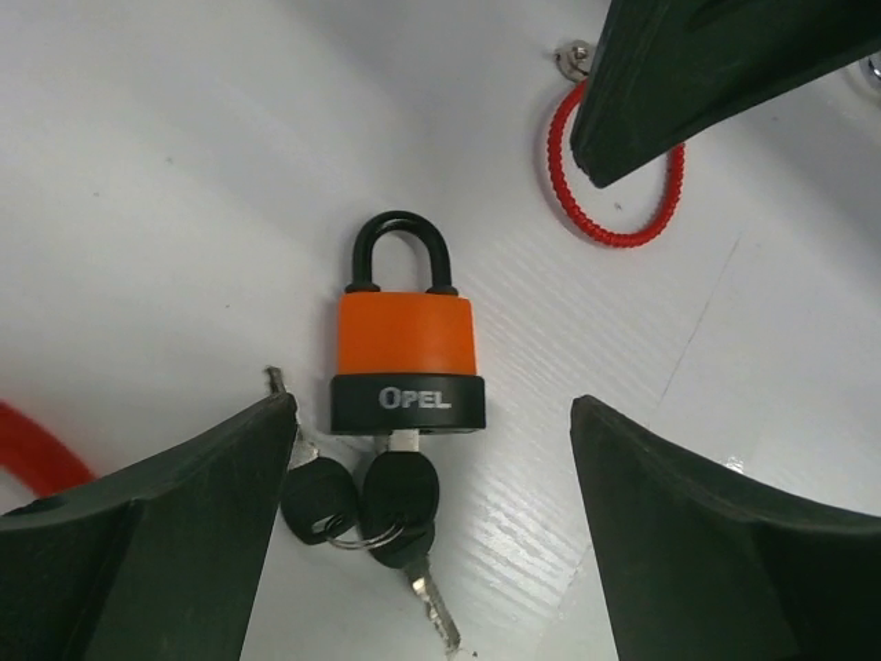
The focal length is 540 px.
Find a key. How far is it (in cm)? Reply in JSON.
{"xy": [320, 492], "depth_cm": 15.4}
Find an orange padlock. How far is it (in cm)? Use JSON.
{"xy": [405, 351], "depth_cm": 15.3}
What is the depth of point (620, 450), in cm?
11.0
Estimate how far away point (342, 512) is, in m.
0.155
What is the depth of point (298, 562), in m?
0.156
